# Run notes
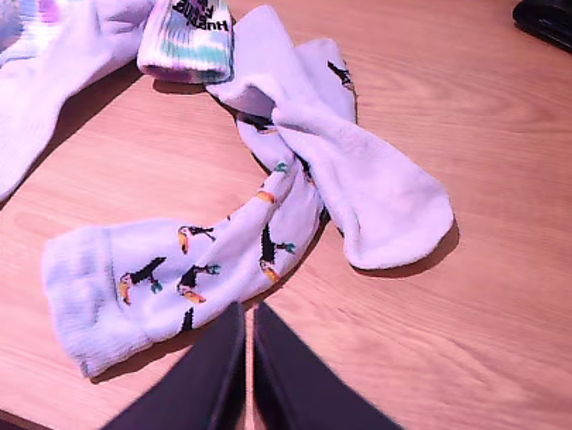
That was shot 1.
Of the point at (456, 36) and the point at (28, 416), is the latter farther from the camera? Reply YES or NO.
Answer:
NO.
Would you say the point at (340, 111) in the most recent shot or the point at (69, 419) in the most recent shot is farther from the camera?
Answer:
The point at (340, 111) in the most recent shot is further away.
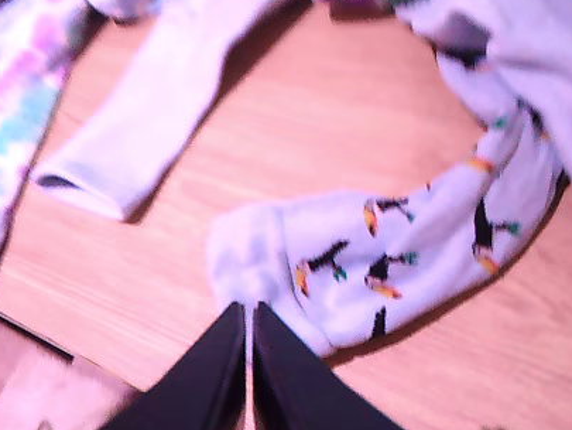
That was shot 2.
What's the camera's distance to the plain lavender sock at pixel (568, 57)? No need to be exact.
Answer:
26 centimeters or so.
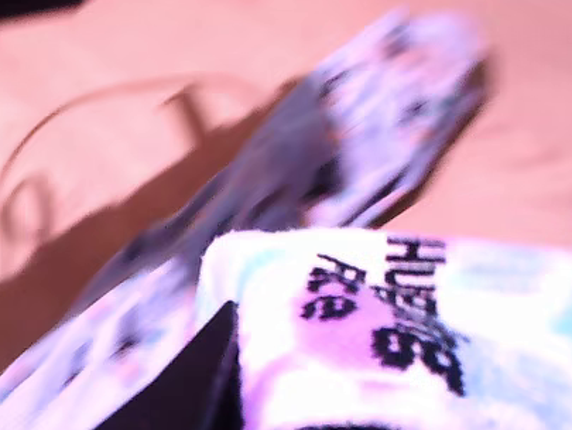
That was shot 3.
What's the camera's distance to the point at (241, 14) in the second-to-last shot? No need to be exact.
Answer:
It's 35 centimeters away.
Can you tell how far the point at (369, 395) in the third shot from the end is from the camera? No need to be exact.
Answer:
About 30 centimeters.
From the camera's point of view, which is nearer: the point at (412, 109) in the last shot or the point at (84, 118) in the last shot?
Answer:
That would be the point at (412, 109) in the last shot.
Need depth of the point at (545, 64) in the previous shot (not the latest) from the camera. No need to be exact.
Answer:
Its depth is about 27 centimeters.
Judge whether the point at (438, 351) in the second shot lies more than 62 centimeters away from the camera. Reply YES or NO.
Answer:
NO.
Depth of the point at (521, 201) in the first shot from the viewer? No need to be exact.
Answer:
I'd estimate 38 centimeters.
